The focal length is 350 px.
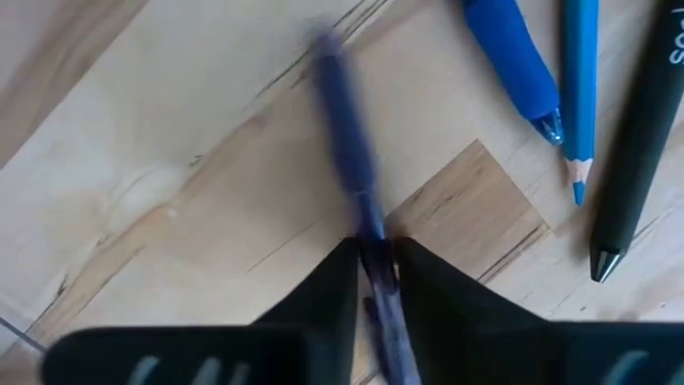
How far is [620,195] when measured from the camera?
10.0 centimetres

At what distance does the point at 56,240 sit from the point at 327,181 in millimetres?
82

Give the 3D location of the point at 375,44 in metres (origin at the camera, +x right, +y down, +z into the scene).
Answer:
(0.007, -0.039, 0.091)

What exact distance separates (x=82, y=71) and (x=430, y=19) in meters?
0.092

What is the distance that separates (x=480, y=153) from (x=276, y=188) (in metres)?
0.060

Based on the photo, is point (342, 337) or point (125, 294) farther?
point (125, 294)

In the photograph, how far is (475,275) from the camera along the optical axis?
111 mm

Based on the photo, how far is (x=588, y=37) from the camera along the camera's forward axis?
0.293ft

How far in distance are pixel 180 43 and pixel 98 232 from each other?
0.197ft

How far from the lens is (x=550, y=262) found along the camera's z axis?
0.111 metres

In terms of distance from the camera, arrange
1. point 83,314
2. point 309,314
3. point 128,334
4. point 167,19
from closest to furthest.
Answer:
point 128,334, point 309,314, point 167,19, point 83,314

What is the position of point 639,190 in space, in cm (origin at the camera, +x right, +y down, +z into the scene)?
(8.4, -0.1, 9.9)

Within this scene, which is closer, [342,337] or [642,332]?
[642,332]

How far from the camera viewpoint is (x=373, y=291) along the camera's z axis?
0.108 metres

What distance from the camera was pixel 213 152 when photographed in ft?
0.318

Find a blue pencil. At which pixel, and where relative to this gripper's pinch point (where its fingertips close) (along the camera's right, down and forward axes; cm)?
(578, 86), offset (5.1, -4.7, -1.7)

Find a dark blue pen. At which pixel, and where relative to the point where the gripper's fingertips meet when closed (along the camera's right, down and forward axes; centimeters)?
(347,139), offset (-1.1, -3.4, -1.2)

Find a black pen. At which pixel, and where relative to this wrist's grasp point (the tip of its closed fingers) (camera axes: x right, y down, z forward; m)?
(641,139), offset (0.071, -0.034, -0.013)

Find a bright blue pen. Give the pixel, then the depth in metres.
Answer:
[518, 65], 0.089 metres

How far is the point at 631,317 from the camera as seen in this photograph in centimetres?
11.7

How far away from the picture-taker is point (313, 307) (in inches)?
2.51
